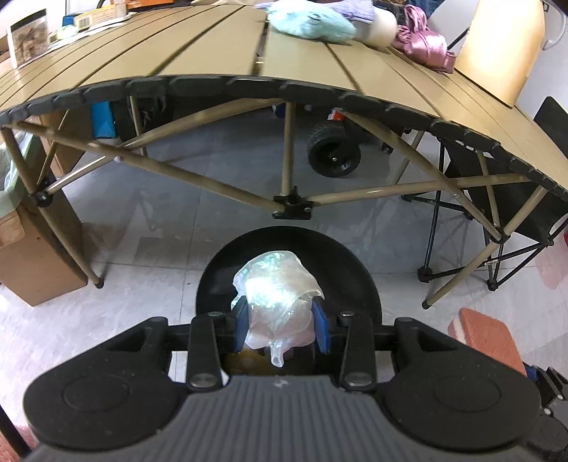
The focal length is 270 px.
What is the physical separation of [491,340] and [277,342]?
0.636 ft

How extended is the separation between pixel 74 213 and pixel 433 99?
0.803m

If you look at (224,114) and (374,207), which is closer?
(224,114)

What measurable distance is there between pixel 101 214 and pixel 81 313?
30.1 centimetres

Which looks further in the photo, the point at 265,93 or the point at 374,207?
the point at 374,207

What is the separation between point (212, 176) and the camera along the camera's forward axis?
78.0 cm

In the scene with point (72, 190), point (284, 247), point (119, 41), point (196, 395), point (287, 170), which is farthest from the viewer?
point (72, 190)

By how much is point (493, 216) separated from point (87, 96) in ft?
1.954

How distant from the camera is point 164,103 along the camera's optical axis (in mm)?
654

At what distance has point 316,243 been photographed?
0.362 m

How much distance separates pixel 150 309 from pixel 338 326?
540 mm

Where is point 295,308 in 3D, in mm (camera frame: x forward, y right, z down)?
(132, 7, 36)

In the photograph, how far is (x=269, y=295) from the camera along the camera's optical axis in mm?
138

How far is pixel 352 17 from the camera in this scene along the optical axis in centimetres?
21.9

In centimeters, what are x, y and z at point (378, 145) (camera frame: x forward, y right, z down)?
(102.8, 40.8, -39.0)

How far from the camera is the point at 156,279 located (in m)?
0.566

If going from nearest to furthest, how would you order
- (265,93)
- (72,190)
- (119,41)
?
(265,93), (119,41), (72,190)

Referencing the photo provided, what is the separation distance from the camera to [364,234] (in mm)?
732

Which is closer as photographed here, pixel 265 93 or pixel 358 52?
pixel 265 93

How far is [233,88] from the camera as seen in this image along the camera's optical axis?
0.123m

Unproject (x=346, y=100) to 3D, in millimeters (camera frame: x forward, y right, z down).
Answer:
(128, 35, -75)

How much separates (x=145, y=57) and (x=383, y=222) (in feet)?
2.480

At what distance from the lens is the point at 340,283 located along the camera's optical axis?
14.59 inches
